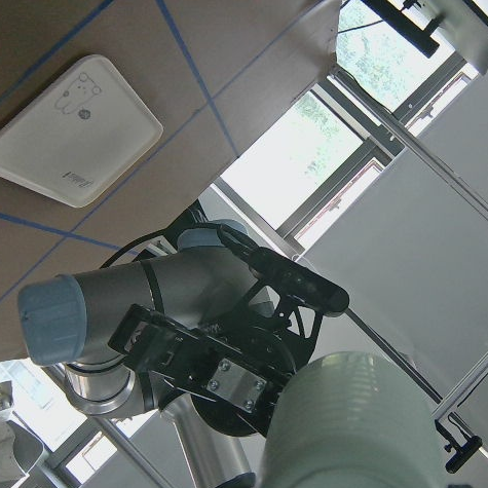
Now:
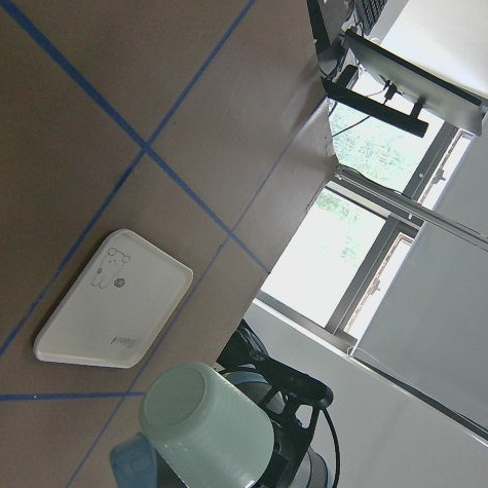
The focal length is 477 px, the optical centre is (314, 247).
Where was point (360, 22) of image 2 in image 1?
out of view
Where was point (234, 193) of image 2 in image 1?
[224, 57]
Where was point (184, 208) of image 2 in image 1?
[169, 54]
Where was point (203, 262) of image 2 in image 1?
[176, 122]
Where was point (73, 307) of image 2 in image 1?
[31, 125]
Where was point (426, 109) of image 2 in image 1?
[441, 30]
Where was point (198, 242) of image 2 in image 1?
[175, 99]
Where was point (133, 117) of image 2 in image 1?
out of view
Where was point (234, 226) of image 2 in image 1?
[216, 94]
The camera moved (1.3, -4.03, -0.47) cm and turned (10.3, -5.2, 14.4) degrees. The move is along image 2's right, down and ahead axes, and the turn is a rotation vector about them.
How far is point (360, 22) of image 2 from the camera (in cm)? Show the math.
Same point in image 1: out of view, so can't triangulate
Depth ≈ 132.1 cm
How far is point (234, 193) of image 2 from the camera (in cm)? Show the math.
Same point in image 1: (224, 57)
Lens distortion: small
Corrected for the turn = (224, 57) rotated by (-10.3, 5.2, -14.4) degrees = (240, 173)
Shift in y = 173 - 193 = -20 px
Pixels from centre = 173 - 247 = -74 px
Depth = (focal length × move down - pixels from centre × move ahead) / shift = (477 × (-4.03) - (-74) × (-0.47)) / (-20) = (-1922.31 - 34.78) / (-20) = -1957.09 / (-20) = 97.9 cm
